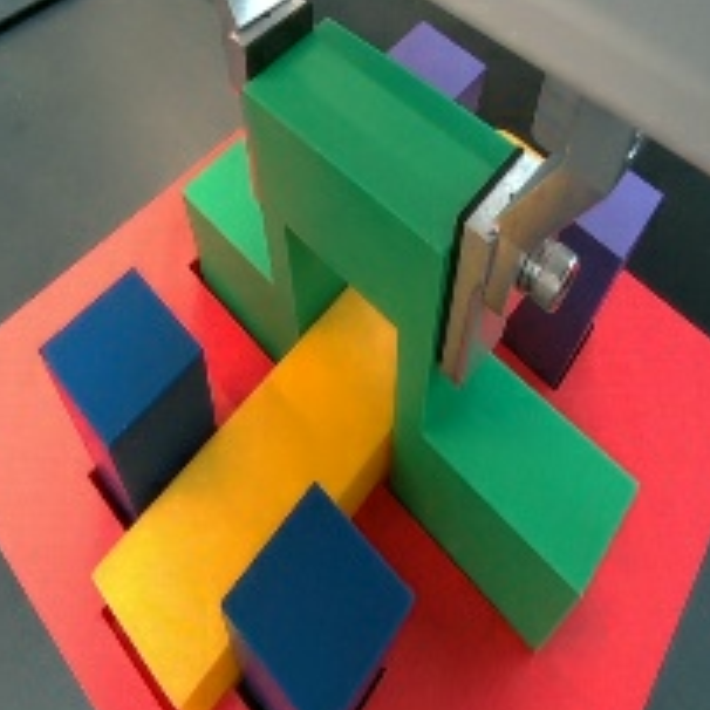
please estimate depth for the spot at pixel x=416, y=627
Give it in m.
0.169 meters
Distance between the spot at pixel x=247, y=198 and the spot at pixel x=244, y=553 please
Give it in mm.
94 millimeters
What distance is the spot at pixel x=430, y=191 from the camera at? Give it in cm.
11.5 centimeters
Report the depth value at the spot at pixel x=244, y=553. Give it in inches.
5.7 inches
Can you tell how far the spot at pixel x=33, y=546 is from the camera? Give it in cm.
16.8 centimeters
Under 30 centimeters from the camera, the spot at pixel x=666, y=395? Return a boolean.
true
